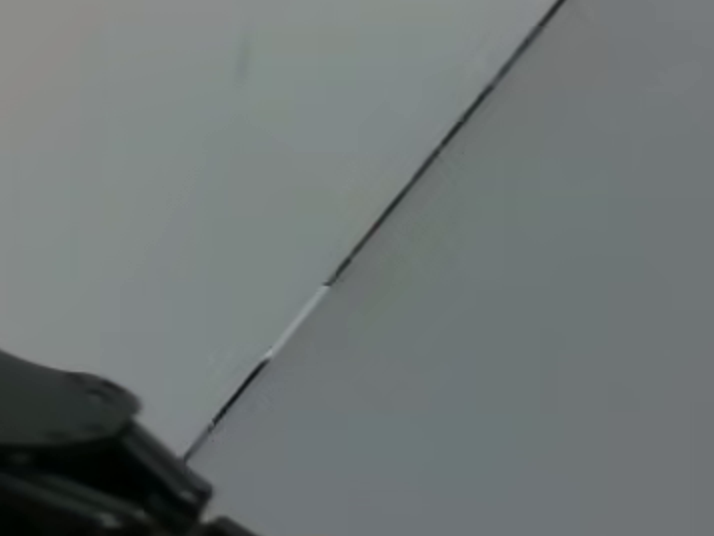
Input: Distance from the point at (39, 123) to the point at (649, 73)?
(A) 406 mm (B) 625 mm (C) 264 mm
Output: A
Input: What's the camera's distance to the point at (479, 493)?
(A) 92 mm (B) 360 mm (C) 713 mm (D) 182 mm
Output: C
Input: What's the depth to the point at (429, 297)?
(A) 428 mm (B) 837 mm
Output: B
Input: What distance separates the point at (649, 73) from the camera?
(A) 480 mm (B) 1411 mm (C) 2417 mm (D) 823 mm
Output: D
